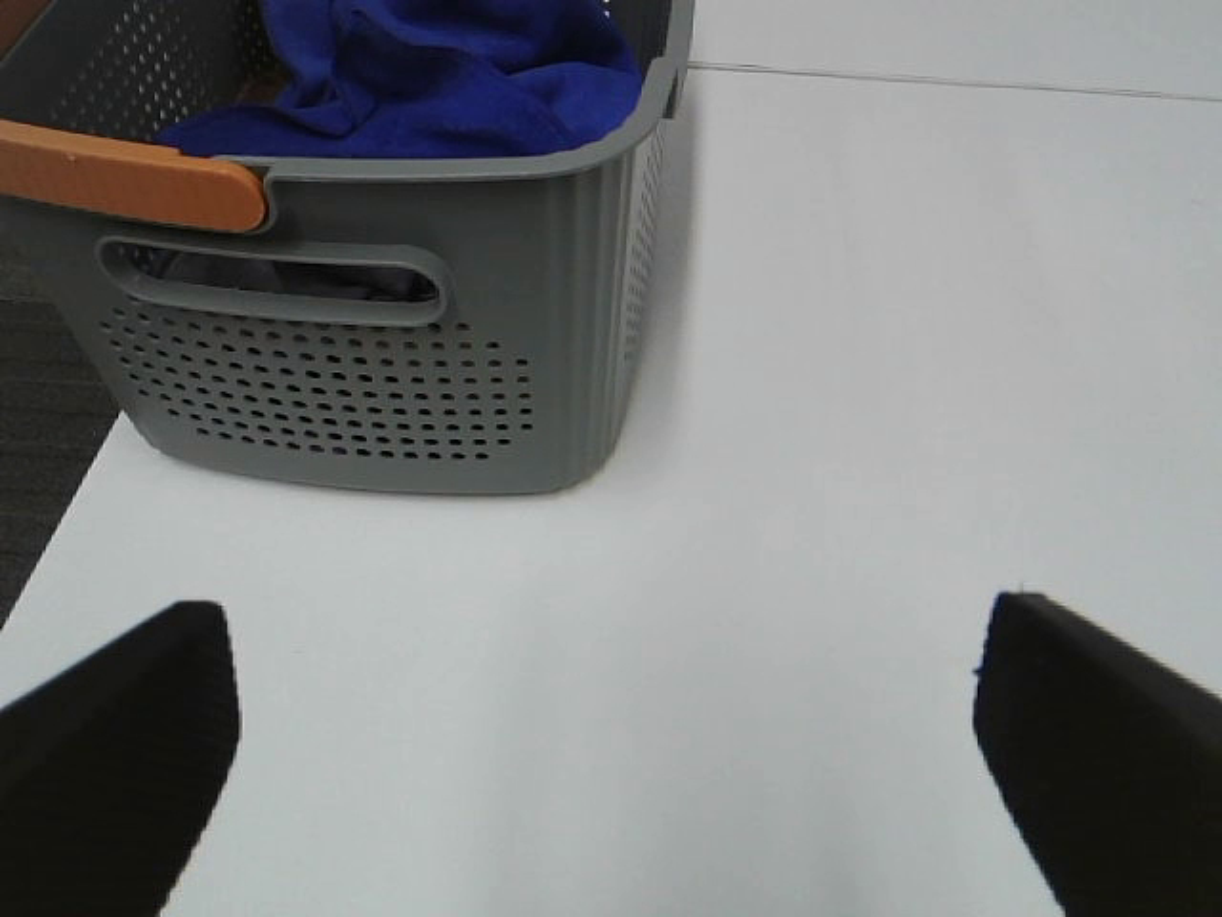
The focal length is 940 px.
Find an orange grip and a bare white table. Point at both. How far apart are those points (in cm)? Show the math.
Orange grip: pixel (125, 182), depth ≈ 28.9 cm
Bare white table: pixel (860, 344), depth ≈ 50.9 cm
Difference in the image plane ≈ 28.5 cm
Depth difference = 50.9 - 28.9 = 22.0 cm
Total distance = √(difference in the image plane² + depth difference²) = √(28.5² + 22.0²) = 36.0 cm
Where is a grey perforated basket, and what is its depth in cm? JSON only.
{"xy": [384, 365], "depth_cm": 35.9}
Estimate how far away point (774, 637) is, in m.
0.396
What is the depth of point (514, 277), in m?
0.321
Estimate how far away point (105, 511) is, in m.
0.429
